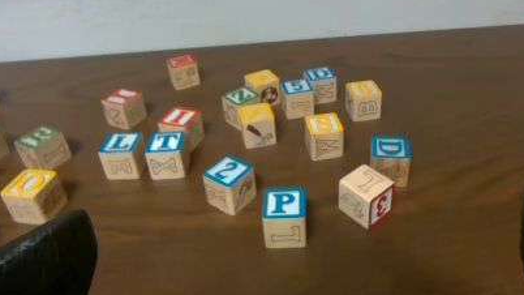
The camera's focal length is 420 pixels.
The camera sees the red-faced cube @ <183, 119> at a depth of 398 mm.
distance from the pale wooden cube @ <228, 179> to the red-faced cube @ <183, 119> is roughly 102 mm
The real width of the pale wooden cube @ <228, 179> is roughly 44 mm.
